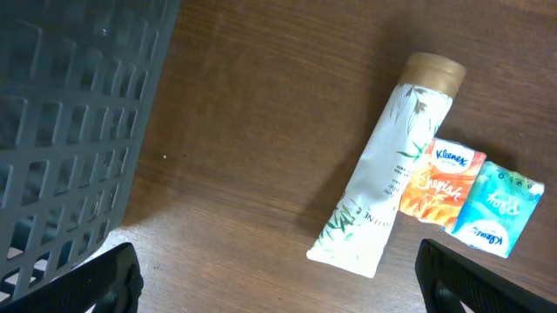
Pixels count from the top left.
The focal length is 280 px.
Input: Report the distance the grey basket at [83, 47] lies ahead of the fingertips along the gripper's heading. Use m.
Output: Roughly 0.114 meters
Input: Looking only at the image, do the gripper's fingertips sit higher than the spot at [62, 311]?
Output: Yes
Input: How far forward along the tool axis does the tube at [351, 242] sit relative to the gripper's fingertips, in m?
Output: Roughly 0.130 meters
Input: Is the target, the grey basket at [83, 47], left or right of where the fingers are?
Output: Left
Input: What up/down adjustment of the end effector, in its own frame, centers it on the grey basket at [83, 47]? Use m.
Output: Up 0.057 meters
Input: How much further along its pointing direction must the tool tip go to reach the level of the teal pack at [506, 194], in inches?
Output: Roughly 5.3 inches
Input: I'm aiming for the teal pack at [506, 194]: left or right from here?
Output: Right
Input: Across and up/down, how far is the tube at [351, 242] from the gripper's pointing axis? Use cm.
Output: Right 6.7 centimeters, down 11.5 centimeters
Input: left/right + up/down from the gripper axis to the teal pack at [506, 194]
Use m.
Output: Right 0.200 meters, down 0.065 meters
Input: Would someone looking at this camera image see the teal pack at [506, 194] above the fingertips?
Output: Yes
